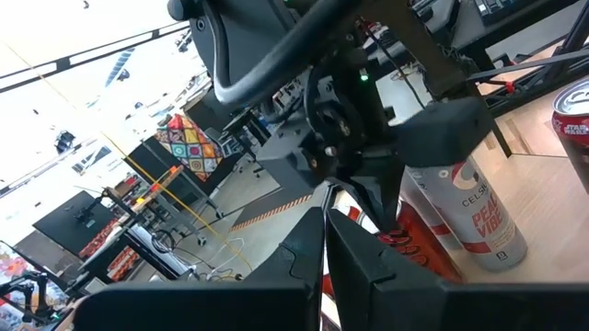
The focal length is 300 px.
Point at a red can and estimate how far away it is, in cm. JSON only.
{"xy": [571, 102], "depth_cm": 24.8}
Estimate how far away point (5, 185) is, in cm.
347.6
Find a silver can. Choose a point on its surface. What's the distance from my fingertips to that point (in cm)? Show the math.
Where the fingertips would meet: pixel (324, 220), depth ~ 11.0 cm
Silver can: pixel (455, 187), depth ~ 27.1 cm
Ahead = object depth - fingertip depth = 27.1 - 11.0 = 16.1 cm
Right of the fingertips ~ 13.4 cm
Down from the fingertips ~ -0.2 cm
Straight-line distance = sqrt(ahead**2 + right**2 + down**2) = sqrt(16.1**2 + 13.4**2 + (-0.2)**2) = 20.9 cm
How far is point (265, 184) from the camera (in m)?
4.182
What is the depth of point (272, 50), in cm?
14.6
